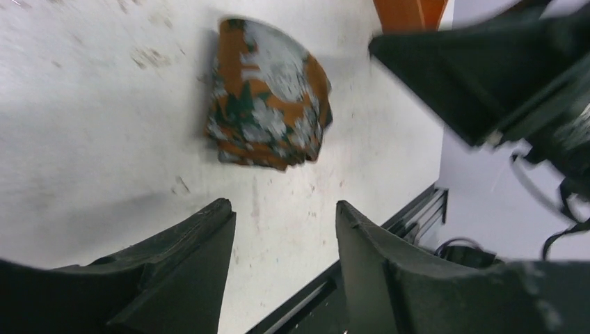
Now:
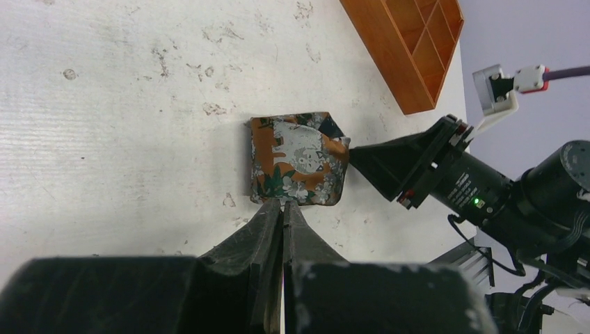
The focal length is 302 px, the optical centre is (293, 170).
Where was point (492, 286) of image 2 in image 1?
[443, 223]
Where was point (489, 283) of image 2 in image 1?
[441, 222]
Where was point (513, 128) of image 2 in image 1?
hidden
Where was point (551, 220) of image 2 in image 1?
moved
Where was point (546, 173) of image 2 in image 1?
moved
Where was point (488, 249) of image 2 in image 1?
[445, 190]
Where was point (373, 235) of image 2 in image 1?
[347, 197]
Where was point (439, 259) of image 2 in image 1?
[404, 209]
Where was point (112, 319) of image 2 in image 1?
on the gripper
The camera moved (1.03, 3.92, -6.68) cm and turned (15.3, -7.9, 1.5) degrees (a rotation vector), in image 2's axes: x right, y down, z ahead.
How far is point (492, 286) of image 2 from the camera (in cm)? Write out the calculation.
Same point in image 1: (443, 223)
Lens distortion: small
Without the rotation = (443, 223) rotated by (-15.3, 7.9, -1.5) degrees = (520, 316)
Shift in y = 316 - 286 = 30 px
Pixels from centre = 316 - 170 = 146 px
Depth = (focal length * move down - pixels from centre * move ahead) / shift = (302 * 3.92 - 146 * (-6.68)) / 30 = (1183.84 - (-975.28)) / 30 = 2159.12 / 30 = 72.0 cm
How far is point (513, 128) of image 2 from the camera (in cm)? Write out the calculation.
Same point in image 1: hidden, so can't triangulate
Depth by eye ~ 66.4 cm
